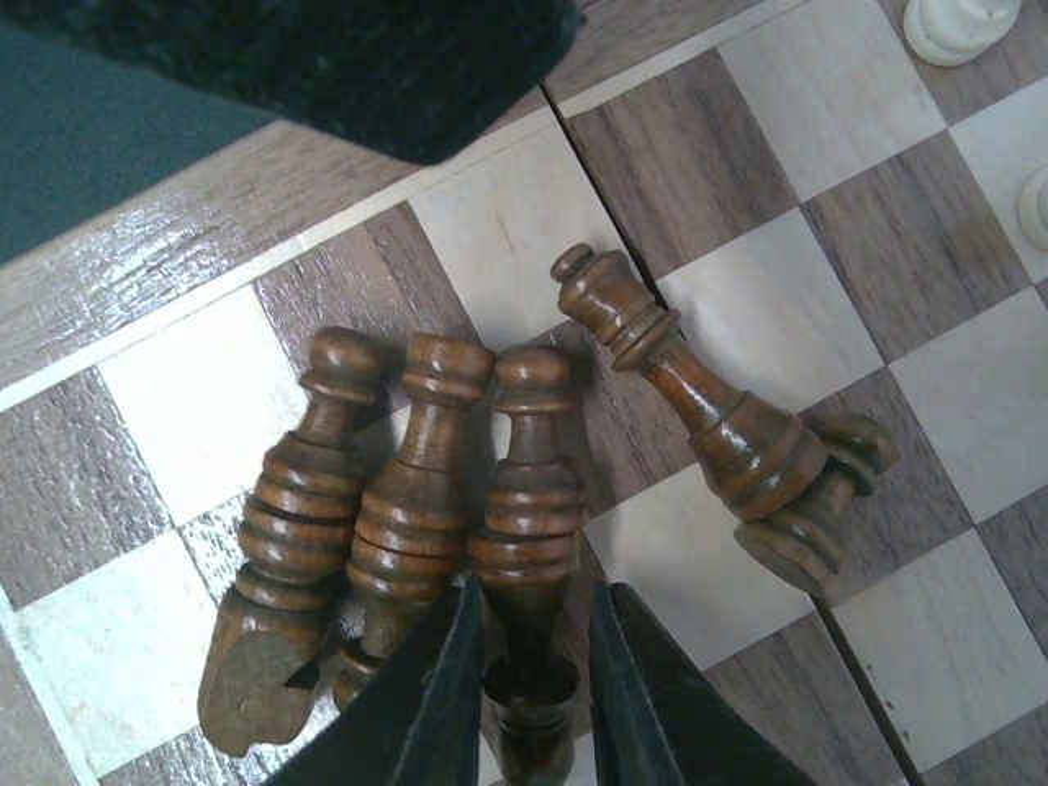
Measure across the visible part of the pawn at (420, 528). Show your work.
Physical size ≈ 1.5 cm
Endpoints: (358, 514), (464, 538)
Size in pixels = √((464 - 358)² + (538 - 514)²) = 109 px
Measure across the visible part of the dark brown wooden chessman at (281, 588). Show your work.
Physical size ≈ 6.5 cm
Endpoints: (241, 755), (345, 329)
Size in pixels = √((345 - 241)² + (755 - 329)²) = 439 px
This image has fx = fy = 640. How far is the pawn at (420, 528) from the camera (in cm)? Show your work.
Distance from the camera = focal length × physical size / size in pixels = 640 × 1.5 / 109 = 8.8 cm
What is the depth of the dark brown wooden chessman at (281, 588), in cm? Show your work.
Distance from the camera = focal length × physical size / size in pixels = 640 × 6.5 / 439 = 9.5 cm
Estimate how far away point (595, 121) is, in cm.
10.8
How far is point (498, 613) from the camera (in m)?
0.09
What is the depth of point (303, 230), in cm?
10.7
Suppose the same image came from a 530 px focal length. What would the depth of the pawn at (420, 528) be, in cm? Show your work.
Distance from the camera = focal length × physical size / size in pixels = 530 × 1.5 / 109 = 7.3 cm
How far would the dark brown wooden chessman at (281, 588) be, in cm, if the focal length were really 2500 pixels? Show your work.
Distance from the camera = focal length × physical size / size in pixels = 2500 × 6.5 / 439 = 37.0 cm
